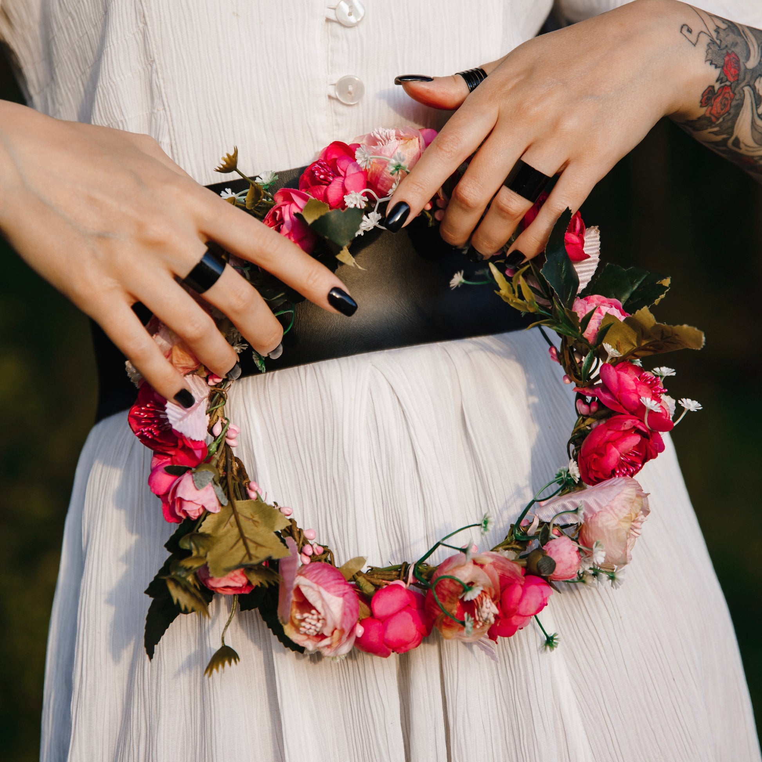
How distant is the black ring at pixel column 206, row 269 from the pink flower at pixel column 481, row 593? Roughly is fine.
approx. 18 centimetres

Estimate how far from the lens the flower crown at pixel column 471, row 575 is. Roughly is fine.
approx. 39 centimetres

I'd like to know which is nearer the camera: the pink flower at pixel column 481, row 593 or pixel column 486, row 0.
the pink flower at pixel column 481, row 593

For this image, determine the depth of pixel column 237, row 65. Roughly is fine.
approx. 44 centimetres

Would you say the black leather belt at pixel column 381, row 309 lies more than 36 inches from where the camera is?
no

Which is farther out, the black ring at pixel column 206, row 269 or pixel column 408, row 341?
pixel column 408, row 341

